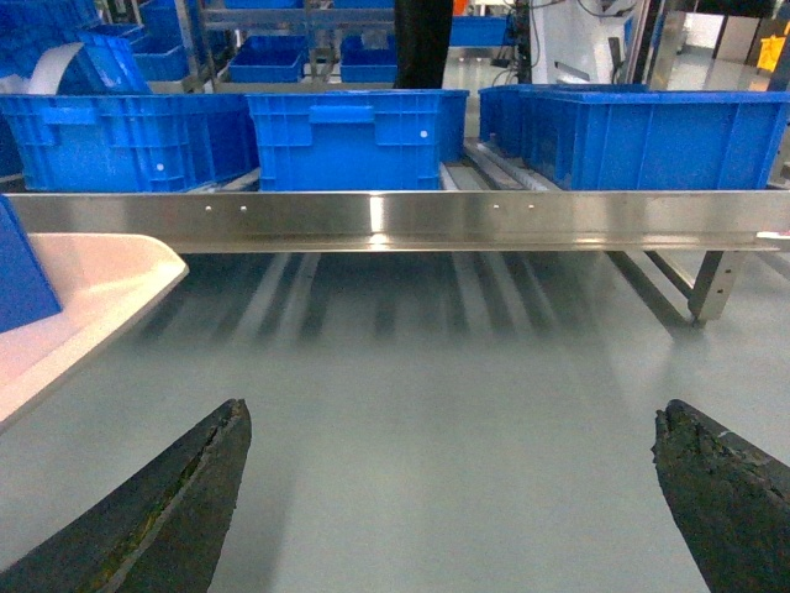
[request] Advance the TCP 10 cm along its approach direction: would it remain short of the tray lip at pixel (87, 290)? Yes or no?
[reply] yes
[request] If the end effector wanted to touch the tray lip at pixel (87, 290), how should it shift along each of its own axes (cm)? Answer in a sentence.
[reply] It's 23.1 cm left, 9.1 cm down and 21.8 cm forward in the gripper's frame.
